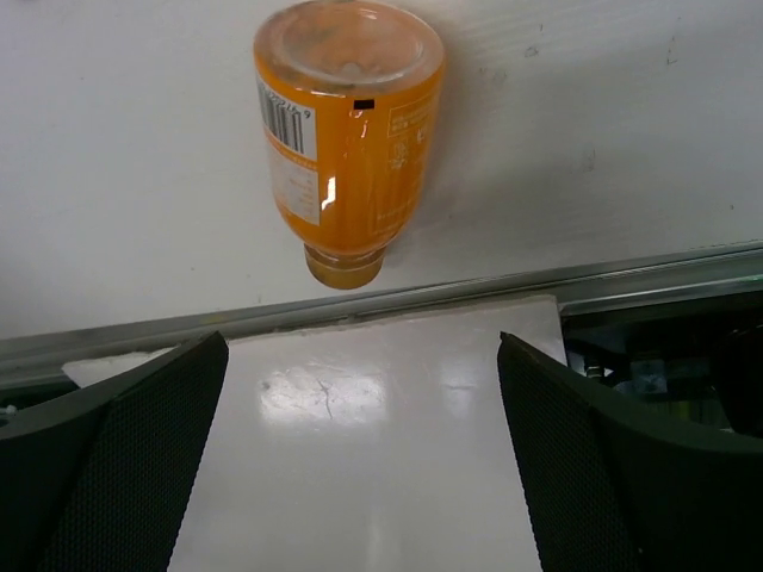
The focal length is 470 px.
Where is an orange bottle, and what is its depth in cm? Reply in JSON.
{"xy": [351, 70], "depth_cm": 14.1}
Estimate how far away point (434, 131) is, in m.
0.210
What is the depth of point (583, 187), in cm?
21.2
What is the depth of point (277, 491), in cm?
46.1
